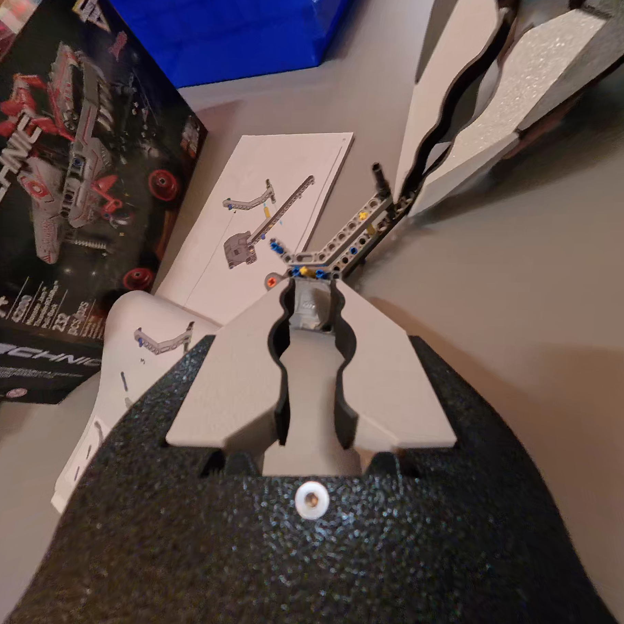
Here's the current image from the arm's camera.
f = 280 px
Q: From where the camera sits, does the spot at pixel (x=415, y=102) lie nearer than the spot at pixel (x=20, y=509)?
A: yes
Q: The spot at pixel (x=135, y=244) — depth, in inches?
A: around 9.8in
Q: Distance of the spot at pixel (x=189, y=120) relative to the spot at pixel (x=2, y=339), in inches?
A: around 10.3in
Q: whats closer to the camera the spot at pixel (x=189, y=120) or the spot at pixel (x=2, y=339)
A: the spot at pixel (x=2, y=339)
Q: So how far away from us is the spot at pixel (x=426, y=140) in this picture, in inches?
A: around 6.2in
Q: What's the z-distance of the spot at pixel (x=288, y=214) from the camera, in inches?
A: around 9.3in
